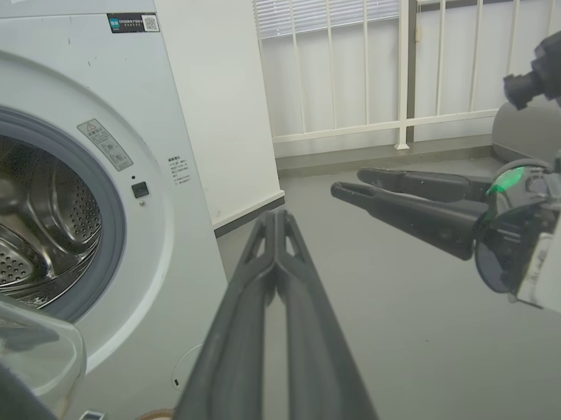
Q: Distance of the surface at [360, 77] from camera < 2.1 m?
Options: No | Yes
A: Yes
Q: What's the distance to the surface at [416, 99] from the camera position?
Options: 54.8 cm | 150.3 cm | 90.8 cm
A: 150.3 cm
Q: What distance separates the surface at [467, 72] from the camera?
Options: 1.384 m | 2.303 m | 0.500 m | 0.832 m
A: 1.384 m
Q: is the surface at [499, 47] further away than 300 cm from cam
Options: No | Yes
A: No
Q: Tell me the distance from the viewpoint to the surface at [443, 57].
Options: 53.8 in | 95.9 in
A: 53.8 in
